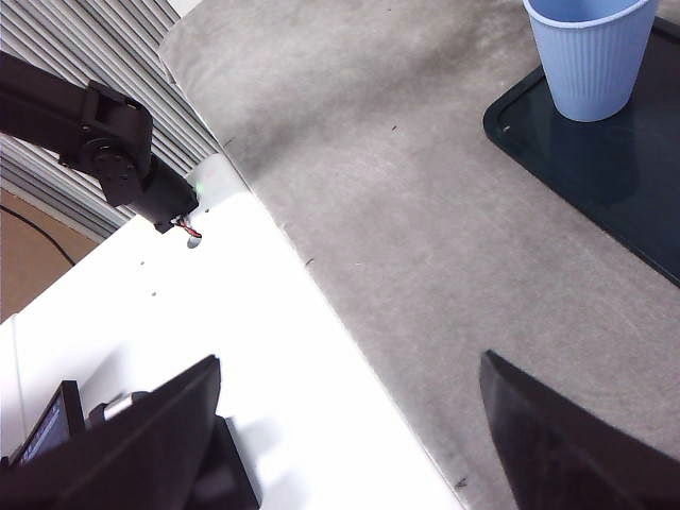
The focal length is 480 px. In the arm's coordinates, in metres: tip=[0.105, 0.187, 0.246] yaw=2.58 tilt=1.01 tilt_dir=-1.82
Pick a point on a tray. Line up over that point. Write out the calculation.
Tray: at (606, 170)
Where the gripper would land: (511, 483)
Offset right in the image ~ 0.105 m
Offset up in the image ~ 0.204 m
Image right, in the arm's axes = (cos(yaw), sin(yaw)) = (cos(2.58), sin(2.58)) = (-0.846, 0.533)
Image up, in the arm's axes = (-sin(yaw), cos(yaw)) = (-0.533, -0.846)
Move = offset right * image right + offset up * image up = 0.105 * (-0.846, 0.533) + 0.204 * (-0.533, -0.846) = (-0.198, -0.117) m
New position = tip + move = (0.105, 0.187) + (-0.198, -0.117) = (-0.093, 0.070) m
Distance to move = sqrt((-0.198)**2 + (-0.117)**2) = 0.230 m
Lined up before moving (within 0.02 m)? 0.230 >= 0.02, so no
